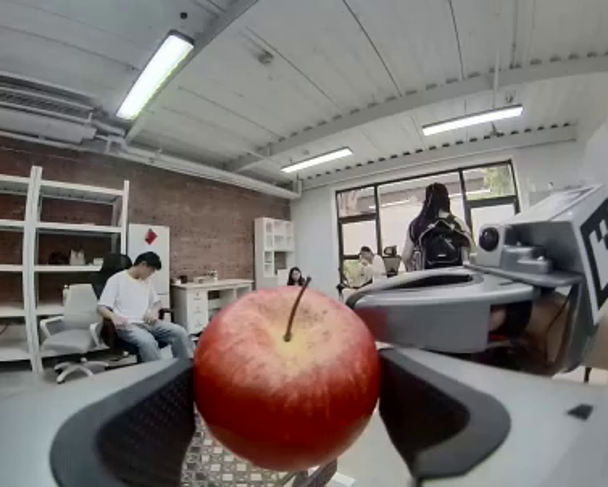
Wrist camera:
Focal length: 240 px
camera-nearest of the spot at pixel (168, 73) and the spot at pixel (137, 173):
The spot at pixel (168, 73)
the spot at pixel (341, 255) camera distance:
4.86m
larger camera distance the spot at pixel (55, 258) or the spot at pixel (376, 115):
The spot at pixel (376, 115)
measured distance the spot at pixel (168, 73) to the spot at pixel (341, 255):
4.17m
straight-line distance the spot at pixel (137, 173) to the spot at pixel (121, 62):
1.56m
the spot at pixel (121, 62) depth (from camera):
1.33m
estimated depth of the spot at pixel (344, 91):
2.15m
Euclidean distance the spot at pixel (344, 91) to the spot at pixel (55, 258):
3.24m
